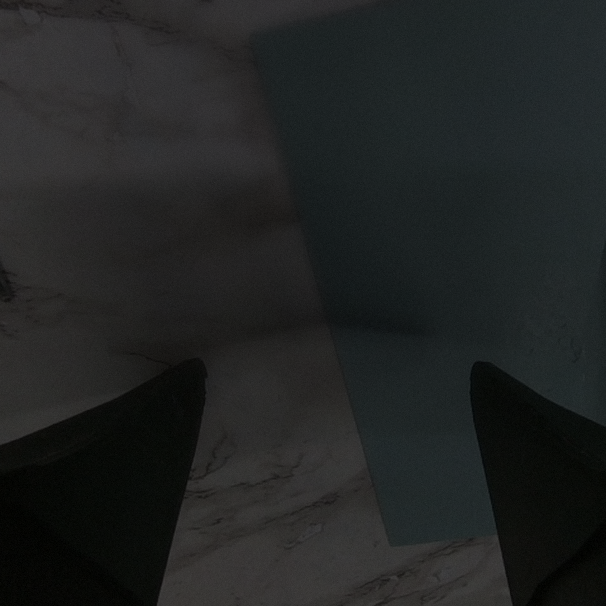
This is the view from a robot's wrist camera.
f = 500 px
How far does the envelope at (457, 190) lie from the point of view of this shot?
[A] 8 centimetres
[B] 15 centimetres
B
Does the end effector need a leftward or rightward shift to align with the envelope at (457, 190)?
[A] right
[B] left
A
